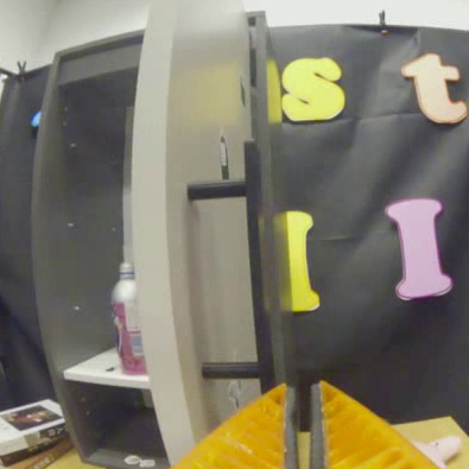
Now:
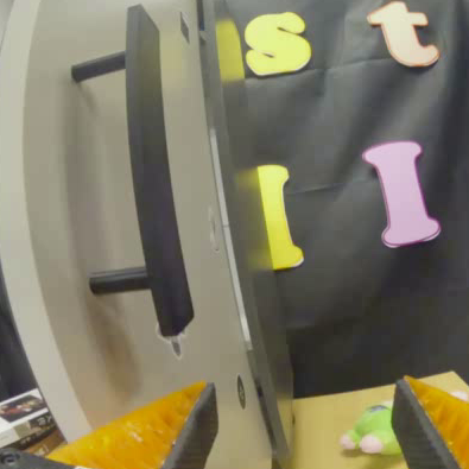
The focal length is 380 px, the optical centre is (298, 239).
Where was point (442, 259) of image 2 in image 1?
[451, 313]
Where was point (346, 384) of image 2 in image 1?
hidden
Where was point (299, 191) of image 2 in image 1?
[322, 239]
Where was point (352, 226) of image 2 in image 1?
[368, 276]
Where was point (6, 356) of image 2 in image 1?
[15, 364]
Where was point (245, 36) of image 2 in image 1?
[283, 79]
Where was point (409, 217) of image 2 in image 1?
[423, 273]
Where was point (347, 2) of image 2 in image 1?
[383, 51]
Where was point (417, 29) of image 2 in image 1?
[448, 83]
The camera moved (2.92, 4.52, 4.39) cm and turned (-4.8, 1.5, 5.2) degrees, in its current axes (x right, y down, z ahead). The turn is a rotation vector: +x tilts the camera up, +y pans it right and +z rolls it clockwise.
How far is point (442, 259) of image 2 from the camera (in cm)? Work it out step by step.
Match in image 1: (451, 313)
Lens distortion: too large to triangulate
Depth by eye ≈ 92.1 cm
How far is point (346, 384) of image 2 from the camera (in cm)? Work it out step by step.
Match in image 1: hidden, so can't triangulate
Depth by eye ≈ 95.6 cm
